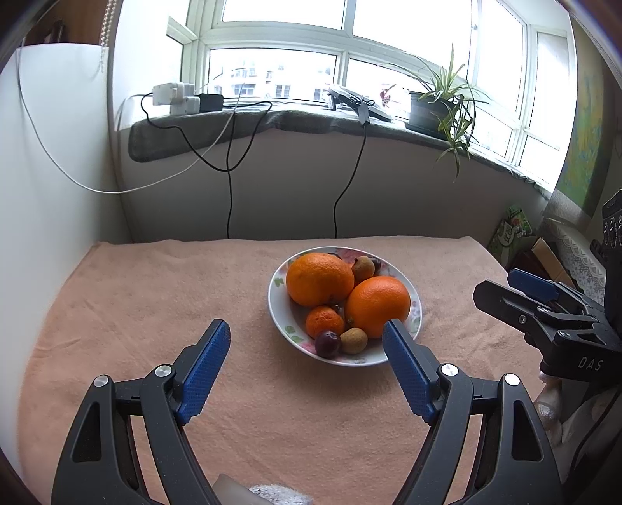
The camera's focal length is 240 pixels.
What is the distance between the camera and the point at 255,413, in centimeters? 17.5
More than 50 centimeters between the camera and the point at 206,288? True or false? false
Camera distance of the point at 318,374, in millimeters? 214
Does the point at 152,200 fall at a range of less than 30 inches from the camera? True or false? true
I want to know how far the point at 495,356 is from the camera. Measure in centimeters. 22.3
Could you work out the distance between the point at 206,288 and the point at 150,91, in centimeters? 56.5
